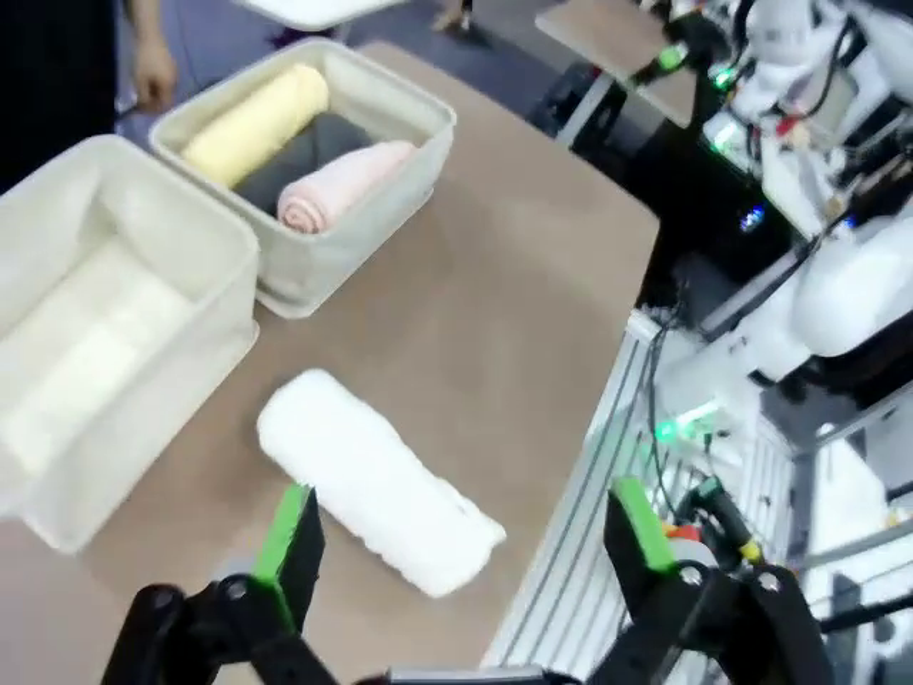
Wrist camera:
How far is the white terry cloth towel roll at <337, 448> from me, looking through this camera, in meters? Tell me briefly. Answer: Around 0.368 metres.
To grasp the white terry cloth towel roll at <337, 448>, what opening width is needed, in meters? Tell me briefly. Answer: 0.077 metres
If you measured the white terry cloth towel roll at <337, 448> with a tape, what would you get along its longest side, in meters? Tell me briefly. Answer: Somewhere around 0.205 metres.
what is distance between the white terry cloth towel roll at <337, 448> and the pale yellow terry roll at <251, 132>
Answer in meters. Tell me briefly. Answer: About 0.326 metres apart.
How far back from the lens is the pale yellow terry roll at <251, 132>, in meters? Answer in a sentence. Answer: It's about 0.460 metres away.
